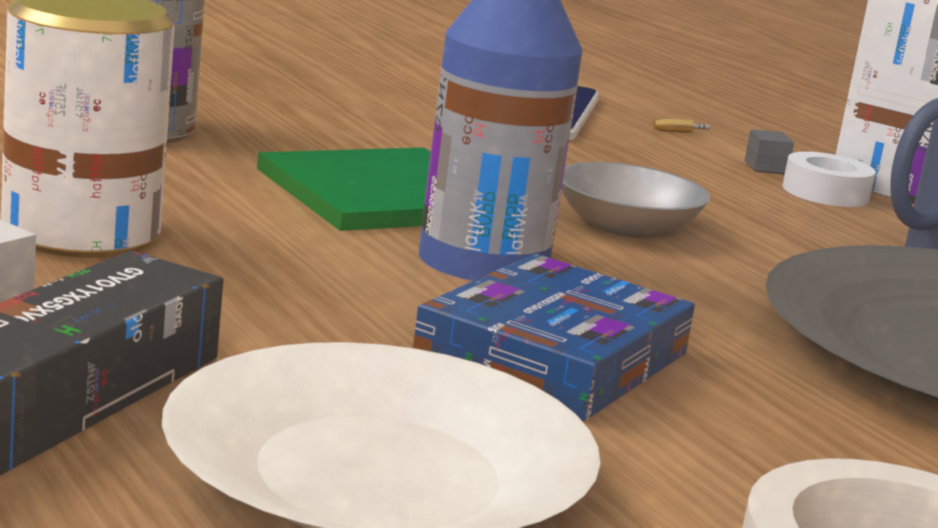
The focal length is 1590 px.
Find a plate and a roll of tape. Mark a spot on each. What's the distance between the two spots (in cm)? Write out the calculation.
Plate: at (379, 438), depth ≈ 58.0 cm
Roll of tape: at (829, 179), depth ≈ 97.3 cm
Difference across the image ≈ 27.8 cm
Depth difference = 97.3 − 58.0 = 39.3 cm
Total distance = √(difference across the image² + depth difference²) = √(27.8² + 39.3²) = 48.1 cm
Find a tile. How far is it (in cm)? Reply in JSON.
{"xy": [355, 184], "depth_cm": 85.7}
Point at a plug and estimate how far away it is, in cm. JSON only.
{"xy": [677, 125], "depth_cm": 110.1}
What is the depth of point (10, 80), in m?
0.711
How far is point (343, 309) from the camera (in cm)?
70.8
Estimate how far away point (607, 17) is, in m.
1.507
